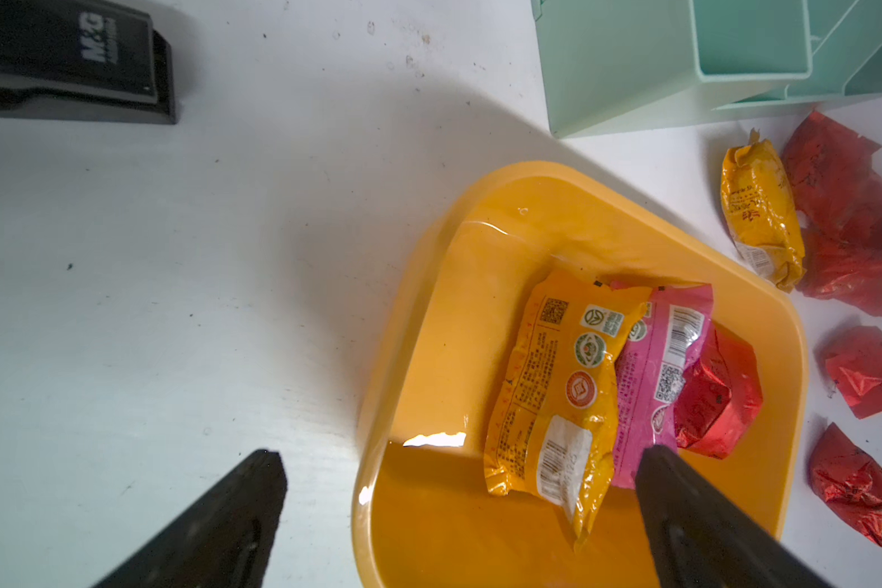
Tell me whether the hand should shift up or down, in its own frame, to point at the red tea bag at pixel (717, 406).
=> down
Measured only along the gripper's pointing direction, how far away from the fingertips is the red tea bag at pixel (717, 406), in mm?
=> 85 millimetres
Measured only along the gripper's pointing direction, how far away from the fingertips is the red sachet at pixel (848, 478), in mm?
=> 136 millimetres
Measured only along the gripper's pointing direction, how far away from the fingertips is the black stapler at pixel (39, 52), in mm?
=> 56 millimetres
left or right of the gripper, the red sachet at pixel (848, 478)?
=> right
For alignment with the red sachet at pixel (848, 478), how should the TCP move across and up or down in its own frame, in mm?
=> right 320 millimetres; down 211 millimetres
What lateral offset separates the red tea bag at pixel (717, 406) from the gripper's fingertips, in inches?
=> right 5.5 inches
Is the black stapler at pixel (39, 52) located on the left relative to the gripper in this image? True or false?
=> true
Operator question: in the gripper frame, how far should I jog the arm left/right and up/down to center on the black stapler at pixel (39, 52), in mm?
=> left 120 millimetres; up 87 millimetres
